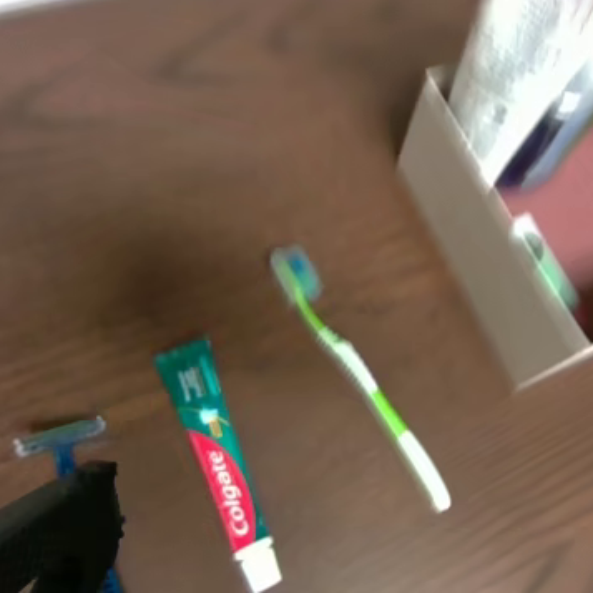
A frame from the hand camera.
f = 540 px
Q1. For a vector drawn from the toothpaste tube at pixel (213, 469) to the green toothbrush at pixel (366, 389) in image coordinates, does its horizontal component point left or right? Format: JSON
A1. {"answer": "right"}

Q2. If a divider were set up midway between the blue razor at pixel (62, 442) and the green toothbrush at pixel (366, 389), which compartment would the green toothbrush at pixel (366, 389) end up in, from the camera's view: left or right? Format: JSON
A2. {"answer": "right"}

Q3. Would a small rightward shift of the gripper, as seen by the wrist camera, take it away from or toward the blue razor at pixel (62, 442)? Format: JSON
A3. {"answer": "away from"}

